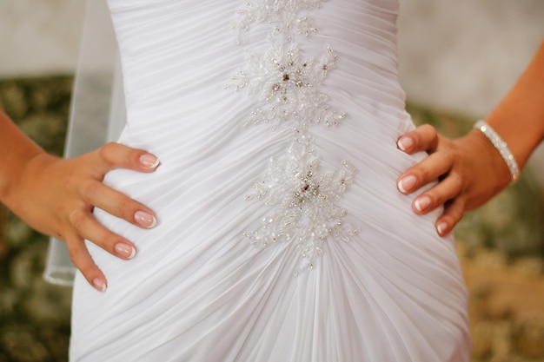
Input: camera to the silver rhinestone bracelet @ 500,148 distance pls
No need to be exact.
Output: 77cm
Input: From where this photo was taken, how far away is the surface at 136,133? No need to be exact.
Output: 63cm
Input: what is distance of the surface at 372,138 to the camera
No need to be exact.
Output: 63cm
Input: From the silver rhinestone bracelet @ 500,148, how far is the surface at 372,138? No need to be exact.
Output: 19cm
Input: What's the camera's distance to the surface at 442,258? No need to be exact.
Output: 64cm
